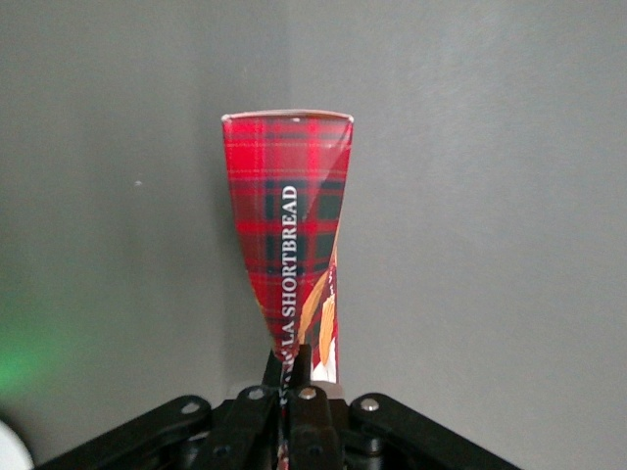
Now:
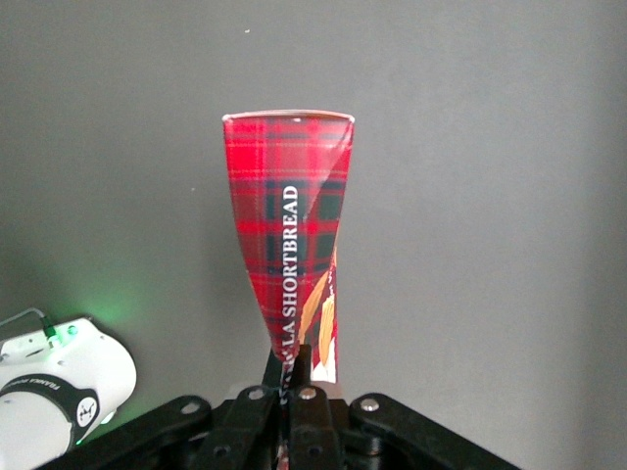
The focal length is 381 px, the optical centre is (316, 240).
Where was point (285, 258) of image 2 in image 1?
moved
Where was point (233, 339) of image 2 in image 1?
hidden
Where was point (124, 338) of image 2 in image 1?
[19, 416]
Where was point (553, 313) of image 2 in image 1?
out of view
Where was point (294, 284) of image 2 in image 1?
moved
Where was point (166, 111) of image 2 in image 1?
[93, 33]
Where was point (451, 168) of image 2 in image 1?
[606, 178]
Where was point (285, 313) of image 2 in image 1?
moved
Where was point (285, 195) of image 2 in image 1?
moved
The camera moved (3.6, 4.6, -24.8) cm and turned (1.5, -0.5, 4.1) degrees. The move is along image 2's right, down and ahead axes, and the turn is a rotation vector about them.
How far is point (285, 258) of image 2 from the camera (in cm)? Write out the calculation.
Same point in image 1: it moved, so can't triangulate
Depth ≈ 11.8 cm
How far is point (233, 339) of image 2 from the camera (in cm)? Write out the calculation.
Same point in image 1: hidden, so can't triangulate
Depth ≈ 62.0 cm
